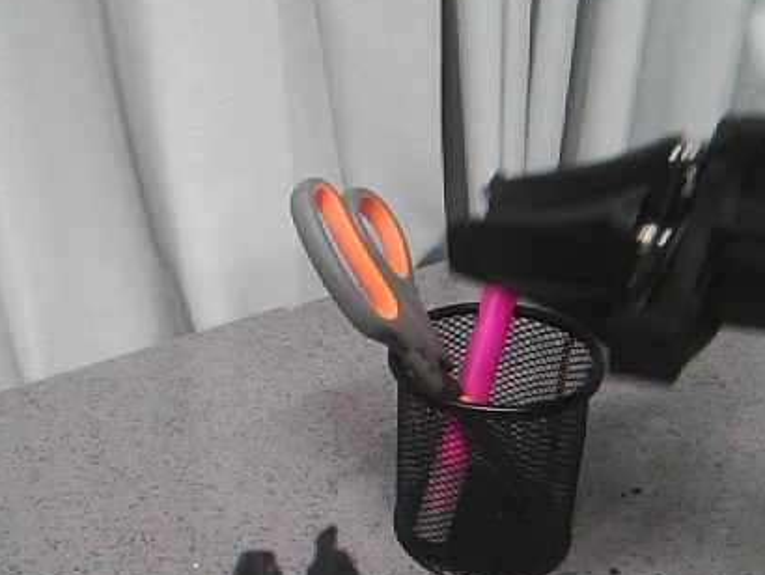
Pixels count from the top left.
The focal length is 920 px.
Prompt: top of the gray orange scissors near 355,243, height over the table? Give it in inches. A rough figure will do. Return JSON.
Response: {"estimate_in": 6}

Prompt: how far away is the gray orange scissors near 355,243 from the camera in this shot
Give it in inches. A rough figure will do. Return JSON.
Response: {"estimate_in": 15}

